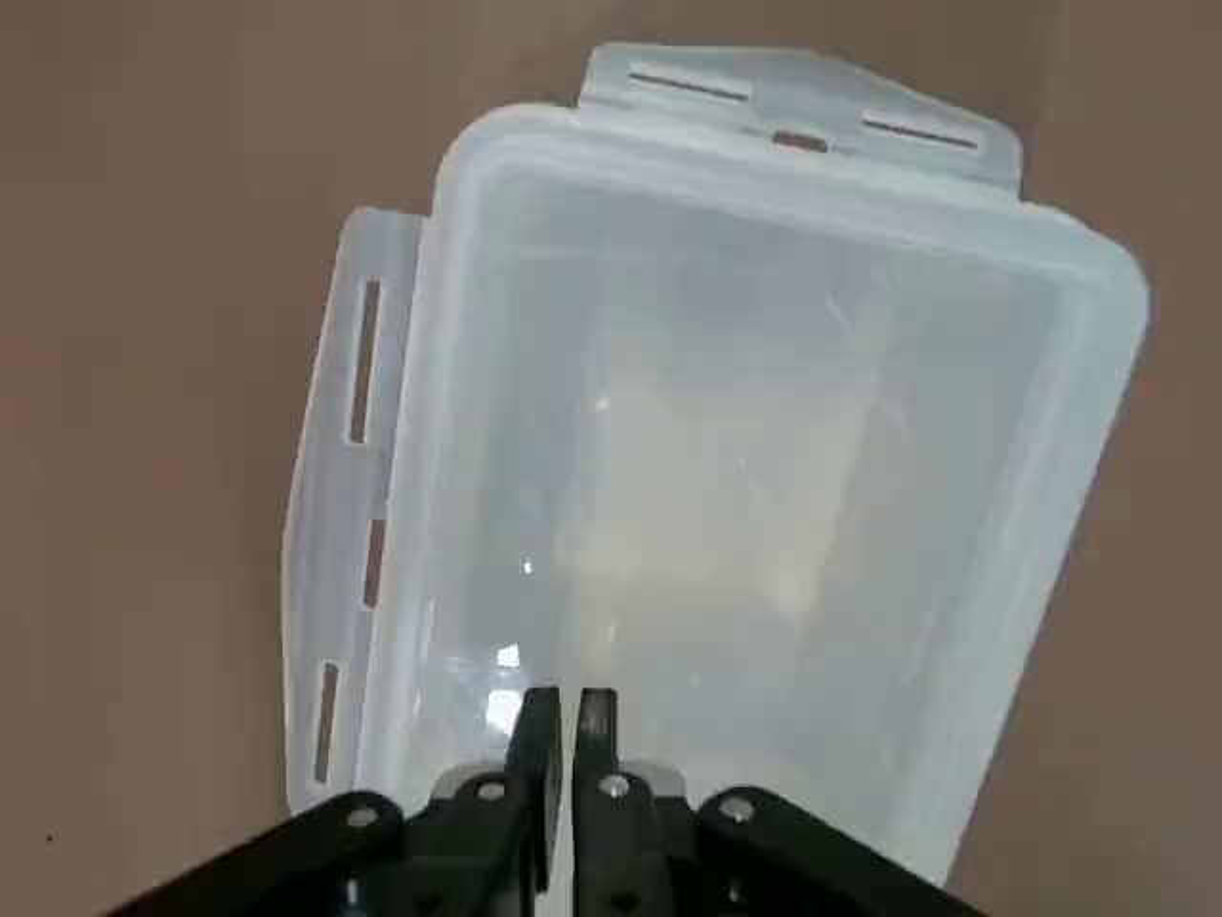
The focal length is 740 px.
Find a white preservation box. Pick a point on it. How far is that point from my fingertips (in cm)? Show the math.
Where the fingertips would meet: at (573, 721), depth ≈ 15.6 cm
White preservation box: at (736, 447), depth ≈ 28.0 cm
Ahead = object depth - fingertip depth = 28.0 - 15.6 = 12.4 cm
Right of the fingertips ≈ 5.5 cm
Down from the fingertips ≈ -6.0 cm
Distance = sqrt(ahead^2 + right^2 + down^2) = sqrt(12.4^2 + 5.5^2 + (-6.0)^2) = 14.8 cm
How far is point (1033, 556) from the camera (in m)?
0.195
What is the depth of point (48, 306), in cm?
28.1
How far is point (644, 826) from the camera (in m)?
0.099
